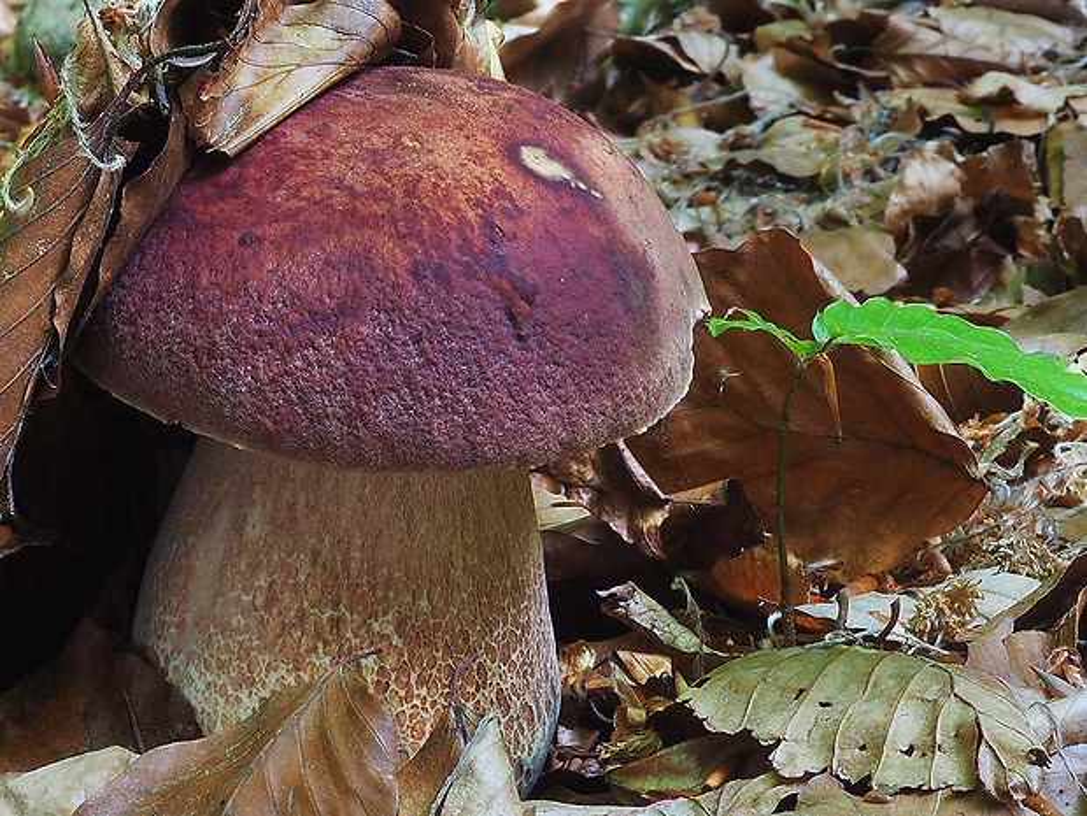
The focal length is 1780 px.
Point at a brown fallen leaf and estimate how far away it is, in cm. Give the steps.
Position in the image: (875, 720)
Edge pixels: (686, 695), (1044, 751)
Size in the image = √((1044 - 686)² + (751 - 695)²) = 362 px
Actual size ≈ 6.3 cm
Depth = focal length × actual size / size in the image = 1780 × 6.3 / 362 = 31.0 cm
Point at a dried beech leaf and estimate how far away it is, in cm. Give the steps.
Position in the image: (823, 467)
Edge pixels: (700, 264), (935, 534)
Size in the image = √((935 - 700)² + (534 - 264)²) = 358 px
Actual size ≈ 7.9 cm
Depth = focal length × actual size / size in the image = 1780 × 7.9 / 358 = 39.3 cm
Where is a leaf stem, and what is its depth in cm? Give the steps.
Position in the image: (781, 508)
Edge pixels: (788, 644), (802, 357)
Size in the image = √((802 - 788)² + (644 - 357)²) = 287 px
Actual size ≈ 5.6 cm
Depth = focal length × actual size / size in the image = 1780 × 5.6 / 287 = 34.7 cm
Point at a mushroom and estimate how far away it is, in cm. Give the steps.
Position in the image: (390, 390)
Edge pixels: (221, 727), (500, 85)
Size in the image = √((500 - 221)² + (727 - 85)²) = 700 px
Actual size ≈ 11.8 cm
Depth = focal length × actual size / size in the image = 1780 × 11.8 / 700 = 30.0 cm
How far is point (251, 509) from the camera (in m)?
0.332
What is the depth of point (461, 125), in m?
0.311
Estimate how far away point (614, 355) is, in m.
0.301
